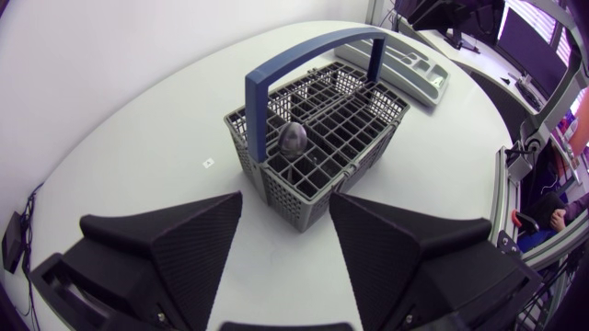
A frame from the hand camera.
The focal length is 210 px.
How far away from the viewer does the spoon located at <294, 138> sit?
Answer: 20.3 cm.
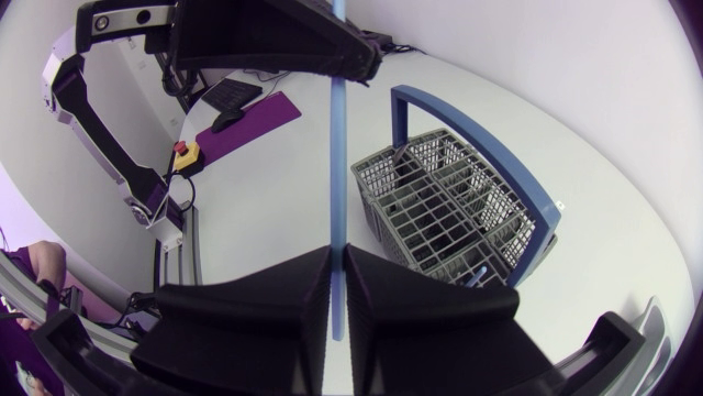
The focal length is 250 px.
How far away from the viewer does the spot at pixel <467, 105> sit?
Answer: 55.3 cm.
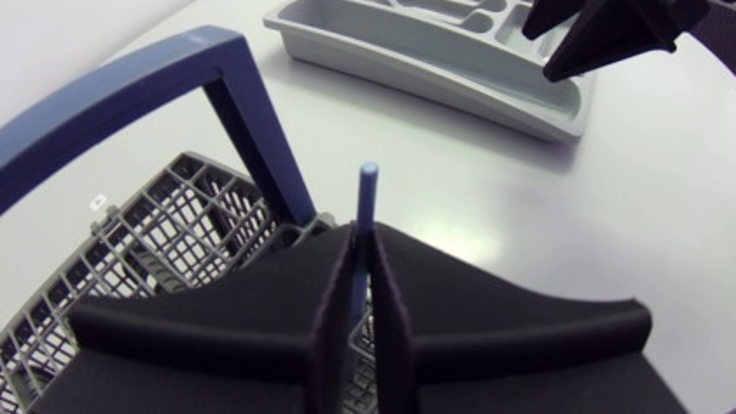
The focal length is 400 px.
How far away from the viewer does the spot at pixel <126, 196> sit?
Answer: 32.2 cm.
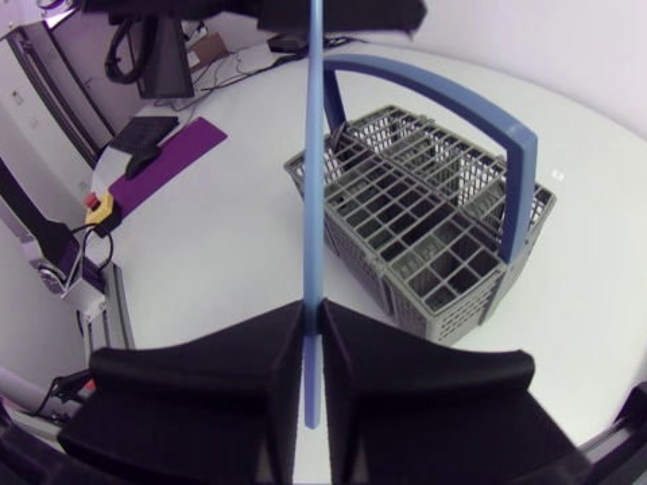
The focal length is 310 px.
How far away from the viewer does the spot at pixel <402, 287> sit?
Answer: 18.8 cm.
